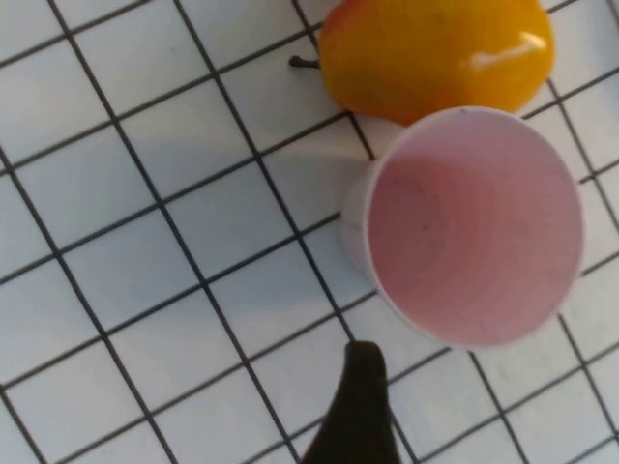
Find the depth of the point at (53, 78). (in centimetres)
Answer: 28.4
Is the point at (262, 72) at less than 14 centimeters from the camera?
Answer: nope
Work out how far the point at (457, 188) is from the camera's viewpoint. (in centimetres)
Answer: 29.2
